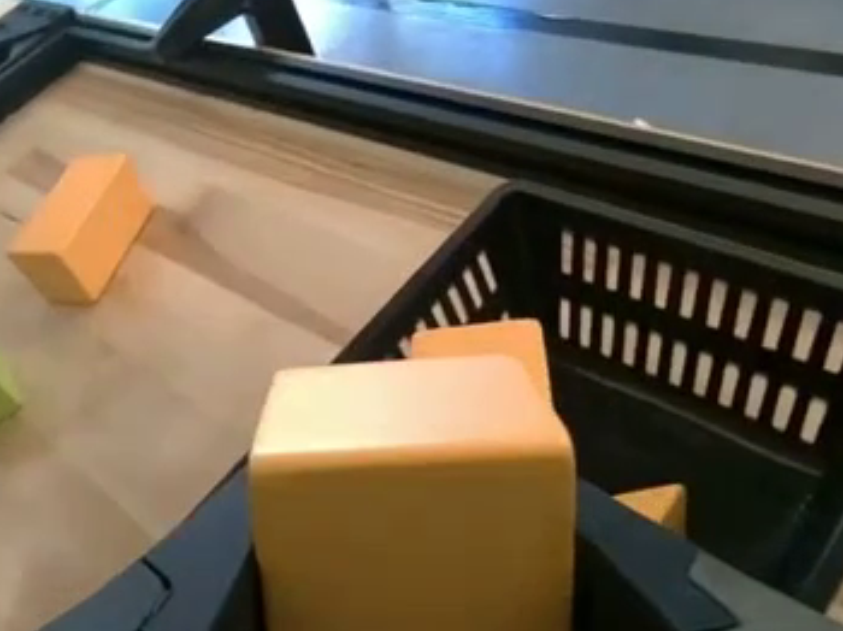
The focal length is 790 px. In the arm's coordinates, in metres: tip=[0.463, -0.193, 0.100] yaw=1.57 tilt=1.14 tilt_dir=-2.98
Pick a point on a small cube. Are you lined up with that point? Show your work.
Small cube: at (410, 466)
Spot straight below the gripper: (401, 492)
Error right in the picture ≈ 0.008 m
Error up in the picture ≈ -0.017 m (as if seen from straight overhead; perspective puts the point's pixel above the landing spot)
Picture right, in the arm's axes = (cos(yaw), sin(yaw)) = (cos(1.57), sin(1.57)) = (0.001, 1.000)
Picture up, in the arm's axes = (-sin(yaw), cos(yaw)) = (-1.000, 0.001)
Move = error right × picture right + error up × picture up = 0.008 × (0.001, 1.000) + (-0.017) × (-1.000, 0.001) = (0.017, 0.008) m
Target = tip + move = (0.463, -0.193) + (0.017, 0.008) = (0.480, -0.185) m
Distance to move = √(0.017² + 0.008²) = 0.019 m
Lined up (within 0.02 m)? 0.019 < 0.02, so yes
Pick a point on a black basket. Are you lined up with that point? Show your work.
Black basket: at (752, 372)
Spot straight below the gripper: (401, 492)
Error right in the picture ≈ 0.074 m
Error up in the picture ≈ 0.072 m
Picture right, in the arm's axes = (cos(yaw), sin(yaw)) = (cos(1.57), sin(1.57)) = (0.001, 1.000)
Picture up, in the arm's axes = (-sin(yaw), cos(yaw)) = (-1.000, 0.001)
Move = error right × picture right + error up × picture up = 0.074 × (0.001, 1.000) + 0.072 × (-1.000, 0.001) = (-0.072, 0.074) m
Target = tip + move = (0.463, -0.193) + (-0.072, 0.074) = (0.391, -0.119) m
Distance to move = √((-0.072)² + 0.074²) = 0.103 m
Lined up (within 0.02 m)? 0.103 ≥ 0.02, so no
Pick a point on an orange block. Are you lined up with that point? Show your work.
Orange block: at (78, 234)
Spot straight below the gripper: (401, 492)
Error right in the picture ≈ -0.141 m
Error up in the picture ≈ 0.195 m
Picture right, in the arm's axes = (cos(yaw), sin(yaw)) = (cos(1.57), sin(1.57)) = (0.001, 1.000)
Picture up, in the arm's axes = (-sin(yaw), cos(yaw)) = (-1.000, 0.001)
Move = error right × picture right + error up × picture up = -0.141 × (0.001, 1.000) + 0.195 × (-1.000, 0.001) = (-0.195, -0.141) m
Target = tip + move = (0.463, -0.193) + (-0.195, -0.141) = (0.268, -0.334) m
Distance to move = √((-0.195)² + (-0.141)²) = 0.241 m
Lined up (within 0.02 m)? 0.241 ≥ 0.02, so no
